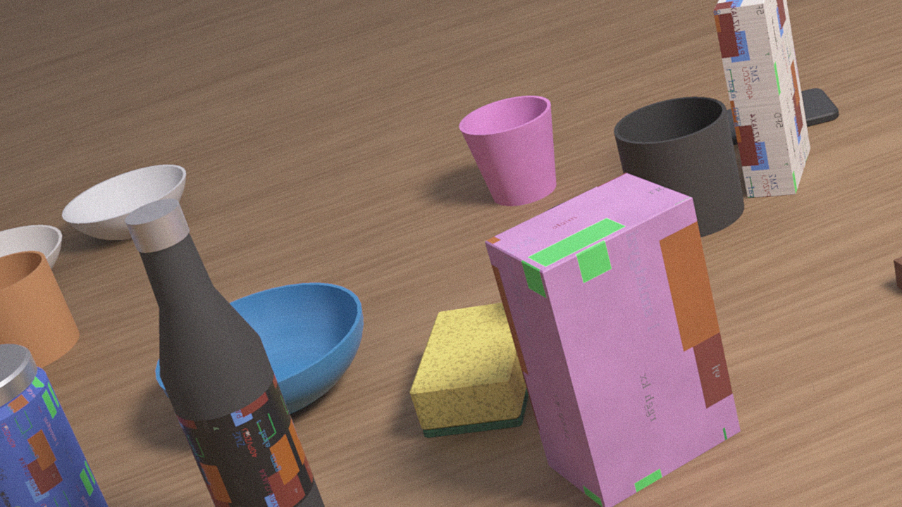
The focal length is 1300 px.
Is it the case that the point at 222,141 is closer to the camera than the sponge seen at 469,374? no
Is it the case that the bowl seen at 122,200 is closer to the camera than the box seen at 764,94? no
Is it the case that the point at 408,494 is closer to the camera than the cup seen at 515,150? yes
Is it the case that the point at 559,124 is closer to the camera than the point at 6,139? yes
